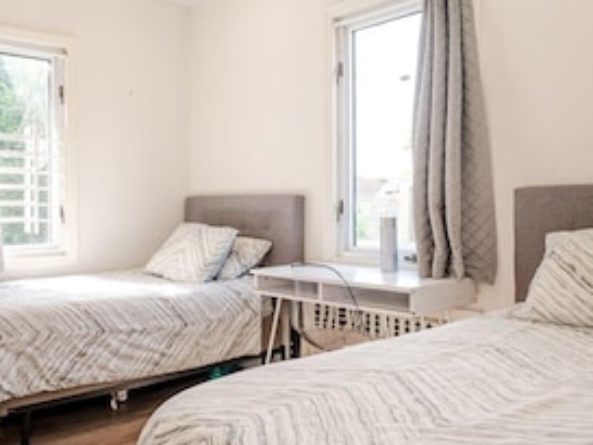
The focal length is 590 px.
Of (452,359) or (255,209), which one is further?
(255,209)

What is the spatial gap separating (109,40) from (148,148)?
0.81 meters

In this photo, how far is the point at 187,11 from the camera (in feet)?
14.4

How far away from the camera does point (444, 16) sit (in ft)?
9.61

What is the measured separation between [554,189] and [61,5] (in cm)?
301

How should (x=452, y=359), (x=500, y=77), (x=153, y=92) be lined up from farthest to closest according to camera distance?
(x=153, y=92) > (x=500, y=77) > (x=452, y=359)

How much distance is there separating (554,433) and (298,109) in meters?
2.74

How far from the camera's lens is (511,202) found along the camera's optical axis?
285cm

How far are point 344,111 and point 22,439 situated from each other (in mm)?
2427

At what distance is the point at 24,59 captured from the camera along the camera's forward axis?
138 inches

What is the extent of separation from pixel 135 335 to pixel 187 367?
39 cm

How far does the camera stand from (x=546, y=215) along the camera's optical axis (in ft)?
8.73

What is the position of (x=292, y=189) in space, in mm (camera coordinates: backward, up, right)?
(-3722, 207, -62)

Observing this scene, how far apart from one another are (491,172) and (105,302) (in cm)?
191

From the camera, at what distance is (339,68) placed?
3.48 m

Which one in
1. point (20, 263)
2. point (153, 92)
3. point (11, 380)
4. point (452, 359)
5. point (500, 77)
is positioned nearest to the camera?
point (452, 359)

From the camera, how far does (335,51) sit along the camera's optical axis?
3475 millimetres

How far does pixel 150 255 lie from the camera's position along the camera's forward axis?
419 centimetres

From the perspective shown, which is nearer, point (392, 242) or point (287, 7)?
point (392, 242)

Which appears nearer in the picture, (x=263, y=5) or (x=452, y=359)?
(x=452, y=359)

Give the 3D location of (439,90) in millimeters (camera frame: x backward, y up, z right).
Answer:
(-2887, 614, 617)

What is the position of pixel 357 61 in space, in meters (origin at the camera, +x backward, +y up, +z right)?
(-3.50, 0.93, 0.31)

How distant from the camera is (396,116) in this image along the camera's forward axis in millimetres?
3319
